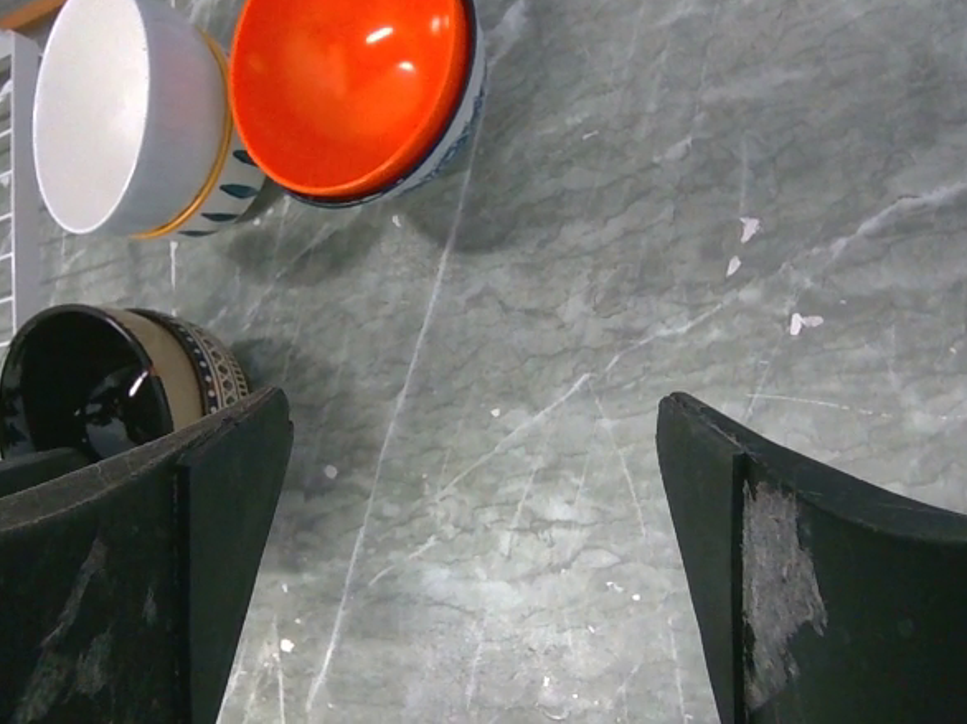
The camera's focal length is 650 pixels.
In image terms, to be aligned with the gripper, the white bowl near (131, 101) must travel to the right.
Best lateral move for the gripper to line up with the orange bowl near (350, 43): left.
